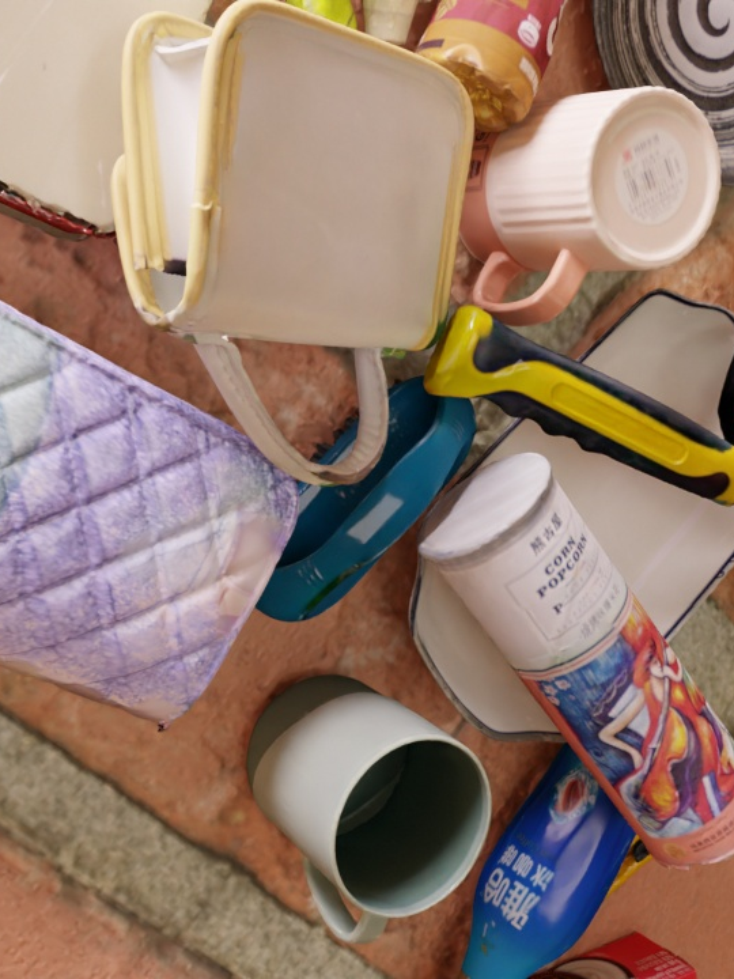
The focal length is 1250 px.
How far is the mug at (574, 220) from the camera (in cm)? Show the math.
Opposite edges: (462, 205), (716, 205)
Real size ~ 11.9 cm
Size in the image = 716 - 462 = 254 px
Distance = focal length * real size / size in the image = 1250 * 11.9 / 254 = 58.6 cm
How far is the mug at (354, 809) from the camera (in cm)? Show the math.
Opposite edges: (305, 677), (435, 904)
Real size ~ 12.3 cm
Size in the image = sqrt((435 - 305)**2 + (904 - 677)**2) = 262 px
Distance = focal length * real size / size in the image = 1250 * 12.3 / 262 = 58.7 cm
